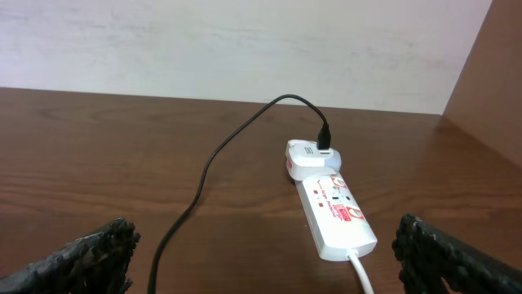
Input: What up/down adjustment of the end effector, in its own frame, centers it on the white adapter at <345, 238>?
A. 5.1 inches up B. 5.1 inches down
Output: B. 5.1 inches down
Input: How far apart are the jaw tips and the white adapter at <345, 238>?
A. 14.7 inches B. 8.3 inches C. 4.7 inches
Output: B. 8.3 inches
